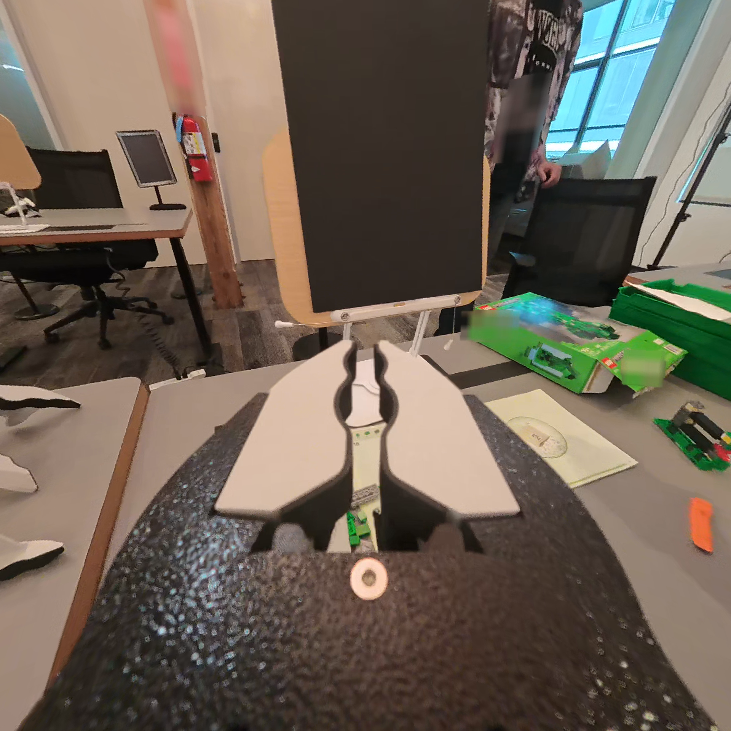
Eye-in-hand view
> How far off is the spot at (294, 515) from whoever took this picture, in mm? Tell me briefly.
Roughly 64 millimetres.
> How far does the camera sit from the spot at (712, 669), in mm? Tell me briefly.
Looks like 256 millimetres.
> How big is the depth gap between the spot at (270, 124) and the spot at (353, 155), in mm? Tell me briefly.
Looks like 2631 millimetres.
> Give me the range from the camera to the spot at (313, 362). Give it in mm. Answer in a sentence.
Its depth is about 111 millimetres.
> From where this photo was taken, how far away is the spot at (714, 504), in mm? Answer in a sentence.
It's roughly 383 millimetres from the lens.
